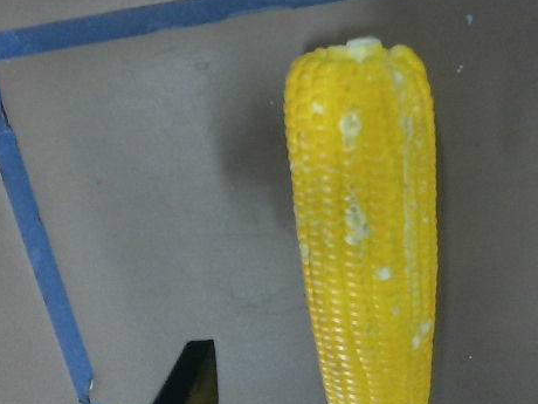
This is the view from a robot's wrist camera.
Q: lateral offset of the corn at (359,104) from the end effector's fingertips. (in m)

The left-right offset of the corn with respect to the end effector is 0.006 meters left.

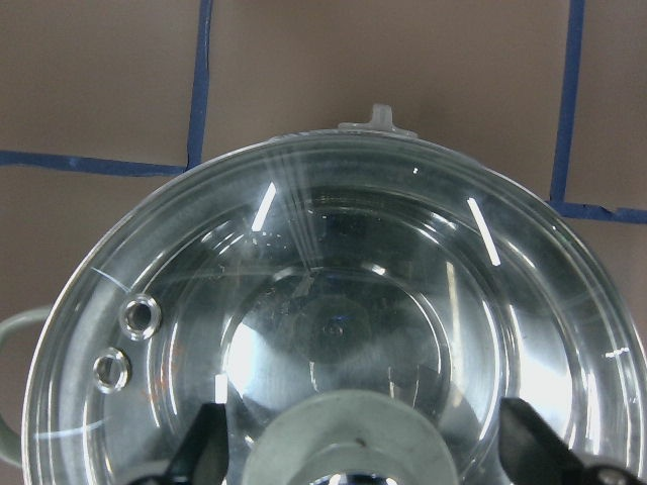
Q: lateral offset of the lid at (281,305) from the end effector's fingertips. (in m)

The left-right offset of the lid with respect to the end effector is 0.038 meters left.

